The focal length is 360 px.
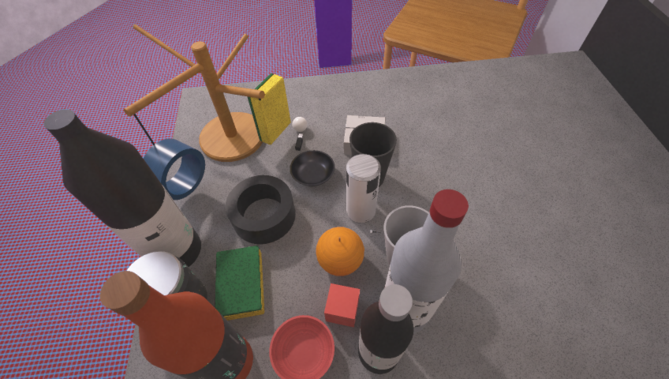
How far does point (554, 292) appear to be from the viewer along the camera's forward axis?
569 mm

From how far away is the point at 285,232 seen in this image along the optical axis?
63.8 centimetres

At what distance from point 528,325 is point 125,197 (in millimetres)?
586

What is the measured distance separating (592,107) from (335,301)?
28.22 inches

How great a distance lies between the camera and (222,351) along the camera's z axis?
15.92 inches

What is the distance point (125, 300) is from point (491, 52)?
4.269 ft

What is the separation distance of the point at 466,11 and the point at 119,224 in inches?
55.23

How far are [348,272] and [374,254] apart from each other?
0.074 meters

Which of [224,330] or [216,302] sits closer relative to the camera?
[224,330]

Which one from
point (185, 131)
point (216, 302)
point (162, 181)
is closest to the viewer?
point (216, 302)

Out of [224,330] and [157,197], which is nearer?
[224,330]

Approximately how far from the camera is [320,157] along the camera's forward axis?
0.723m

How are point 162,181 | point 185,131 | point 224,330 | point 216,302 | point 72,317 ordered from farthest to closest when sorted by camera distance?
point 72,317 > point 185,131 > point 162,181 > point 216,302 > point 224,330

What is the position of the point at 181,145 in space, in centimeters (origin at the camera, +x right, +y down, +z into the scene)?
(-25.8, -7.4, 61.2)

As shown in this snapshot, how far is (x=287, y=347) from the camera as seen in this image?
53.0 cm

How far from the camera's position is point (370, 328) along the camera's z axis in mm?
392

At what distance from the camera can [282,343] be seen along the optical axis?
528mm

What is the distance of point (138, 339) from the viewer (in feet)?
1.794

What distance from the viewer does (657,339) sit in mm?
525

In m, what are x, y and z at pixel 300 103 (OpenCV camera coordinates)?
(-0.077, -0.197, 0.835)

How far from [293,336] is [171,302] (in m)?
0.250

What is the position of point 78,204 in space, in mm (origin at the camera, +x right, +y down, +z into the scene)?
(-1046, 63, 1480)
